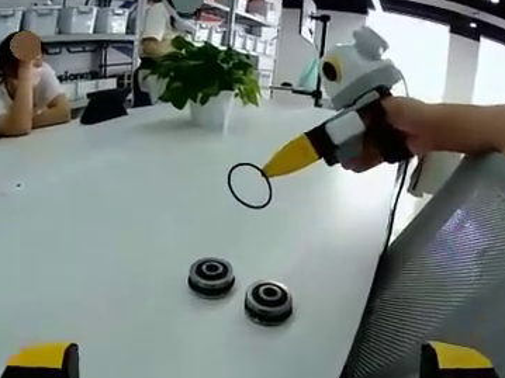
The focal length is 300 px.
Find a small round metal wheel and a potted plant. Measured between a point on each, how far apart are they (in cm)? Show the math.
Small round metal wheel: pixel (213, 278), depth ≈ 26.4 cm
Potted plant: pixel (203, 75), depth ≈ 83.2 cm
Offset in the image plane ≈ 49.9 cm
Depth offset = 83.2 - 26.4 = 56.8 cm
Total distance = √(offset in the image plane² + depth offset²) = √(49.9² + 56.8²) = 75.6 cm
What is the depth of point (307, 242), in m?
0.371
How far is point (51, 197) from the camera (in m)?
0.402
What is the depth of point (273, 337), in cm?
23.0
